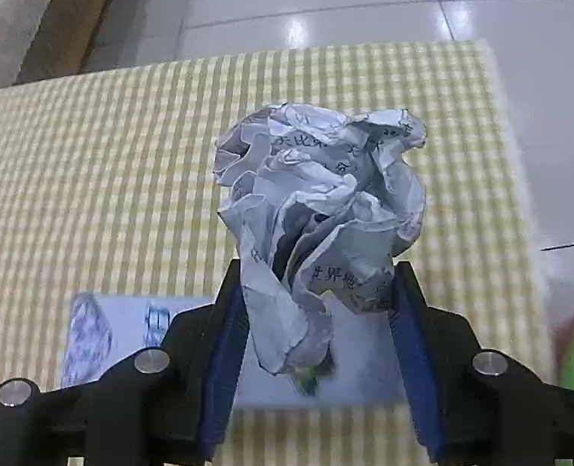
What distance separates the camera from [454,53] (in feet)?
0.868

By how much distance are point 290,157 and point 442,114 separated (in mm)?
169

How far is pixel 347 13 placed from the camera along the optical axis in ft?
2.911

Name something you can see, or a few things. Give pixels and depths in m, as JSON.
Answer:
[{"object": "table", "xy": [15, 182], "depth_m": 0.283}]

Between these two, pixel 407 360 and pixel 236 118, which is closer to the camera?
pixel 407 360

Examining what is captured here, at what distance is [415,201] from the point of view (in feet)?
0.377

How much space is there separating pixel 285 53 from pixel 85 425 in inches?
10.39

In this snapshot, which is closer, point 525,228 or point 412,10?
point 525,228

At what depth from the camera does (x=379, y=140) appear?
11.7 centimetres

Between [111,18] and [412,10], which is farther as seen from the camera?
[111,18]

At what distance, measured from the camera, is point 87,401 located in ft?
0.257

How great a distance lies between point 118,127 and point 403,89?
18.4 centimetres

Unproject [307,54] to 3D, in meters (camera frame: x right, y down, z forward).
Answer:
(0.012, -0.114, 0.282)

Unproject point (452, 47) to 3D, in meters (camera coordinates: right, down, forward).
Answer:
(0.106, -0.117, 0.266)

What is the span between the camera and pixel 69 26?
0.688m

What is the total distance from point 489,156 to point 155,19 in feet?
3.194

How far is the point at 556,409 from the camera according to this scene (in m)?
0.069

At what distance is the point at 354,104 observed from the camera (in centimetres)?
26.1
